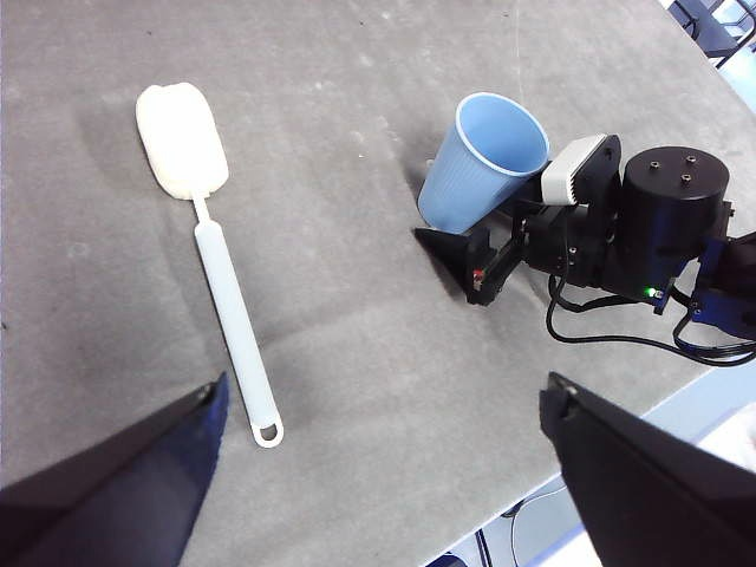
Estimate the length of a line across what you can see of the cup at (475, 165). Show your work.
Real size: about 7.1 cm
Opposite edges: (439, 149), (520, 186)
Apparent size = sqrt((520 - 439)^2 + (186 - 149)^2) = 89 px
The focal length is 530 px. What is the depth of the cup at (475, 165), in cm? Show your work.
Depth = focal length * real size / apparent size = 530 * 7.1 / 89 = 42.3 cm
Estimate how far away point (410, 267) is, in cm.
46.2
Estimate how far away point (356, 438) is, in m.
0.373
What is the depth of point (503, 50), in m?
0.675
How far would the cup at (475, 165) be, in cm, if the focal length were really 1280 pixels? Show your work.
Depth = focal length * real size / apparent size = 1280 * 7.1 / 89 = 102.1 cm
